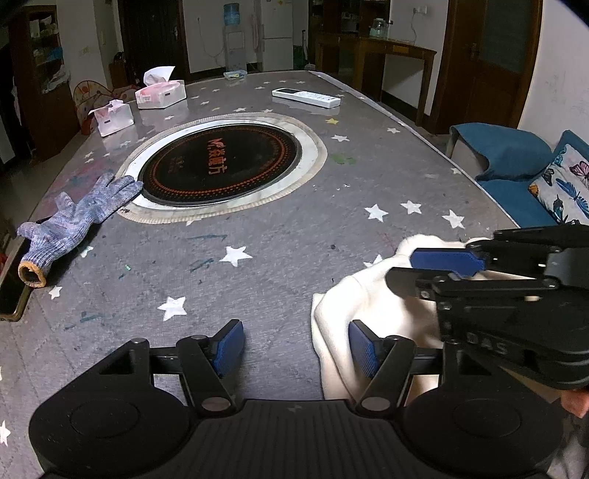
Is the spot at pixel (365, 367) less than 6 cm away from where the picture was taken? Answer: No.
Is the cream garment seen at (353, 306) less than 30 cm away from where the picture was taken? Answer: Yes.
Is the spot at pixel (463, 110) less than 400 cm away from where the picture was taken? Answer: Yes.
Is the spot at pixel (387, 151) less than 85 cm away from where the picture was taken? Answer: Yes.
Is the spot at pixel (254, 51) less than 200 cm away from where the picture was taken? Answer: No.
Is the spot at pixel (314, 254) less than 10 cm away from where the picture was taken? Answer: No.
